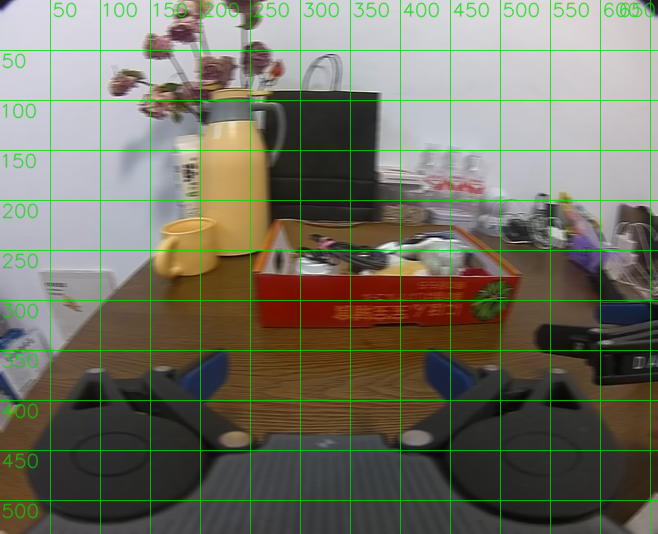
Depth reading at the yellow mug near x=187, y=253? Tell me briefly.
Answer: I'd say 46.0 cm.
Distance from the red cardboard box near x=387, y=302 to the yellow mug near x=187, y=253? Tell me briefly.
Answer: About 32.3 cm apart.
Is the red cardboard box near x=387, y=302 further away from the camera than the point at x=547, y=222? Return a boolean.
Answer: False
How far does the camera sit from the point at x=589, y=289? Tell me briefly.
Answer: 46.4 cm.
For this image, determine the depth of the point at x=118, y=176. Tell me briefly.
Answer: 72.0 cm, roughly.
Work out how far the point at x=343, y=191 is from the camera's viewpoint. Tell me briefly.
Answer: 66.4 cm, roughly.
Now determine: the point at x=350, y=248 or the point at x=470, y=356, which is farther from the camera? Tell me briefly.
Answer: Probably the point at x=350, y=248.
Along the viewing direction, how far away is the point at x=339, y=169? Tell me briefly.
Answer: Estimated at 64.6 cm.
